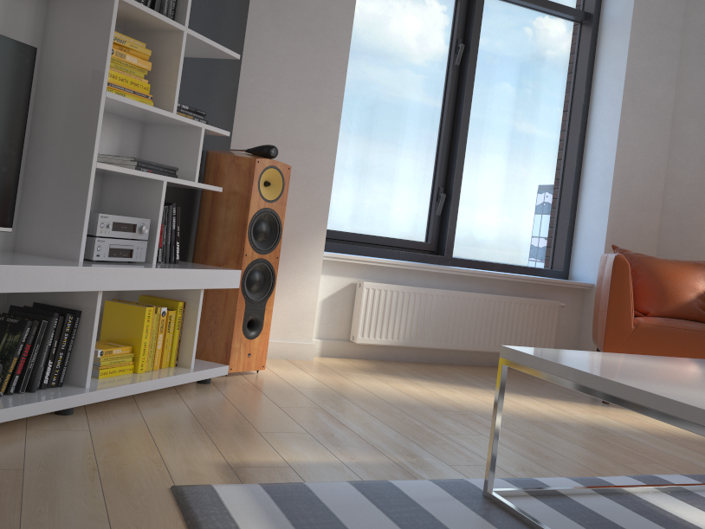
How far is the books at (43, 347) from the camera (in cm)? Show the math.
Edge pixels: (46, 313), (28, 392)
Actual span ≈ 26.5 cm
Span in the image = sqrt((46 - 28)^2 + (392 - 313)^2) = 81 px
Focal length ≈ 770 px
Depth = focal length * actual span / span in the image = 770 * 26.5 / 81 = 251.9 cm
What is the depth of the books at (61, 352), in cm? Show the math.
Edge pixels: (60, 306), (47, 386)
Actual span ≈ 27.9 cm
Span in the image = sqrt((60 - 47)^2 + (386 - 306)^2) = 81 px
Depth = focal length * actual span / span in the image = 770 * 27.9 / 81 = 265.2 cm
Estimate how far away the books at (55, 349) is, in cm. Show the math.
Edge pixels: (48, 307), (54, 387)
Actual span ≈ 27.3 cm
Span in the image = sqrt((54 - 48)^2 + (387 - 307)^2) = 80 px
Depth = focal length * actual span / span in the image = 770 * 27.3 / 80 = 262.8 cm
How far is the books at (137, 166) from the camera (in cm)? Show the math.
Edge pixels: (97, 156), (177, 172)
Actual span ≈ 32.4 cm
Span in the image = sqrt((177 - 97)^2 + (172 - 156)^2) = 82 px
Depth = focal length * actual span / span in the image = 770 * 32.4 / 82 = 304.2 cm
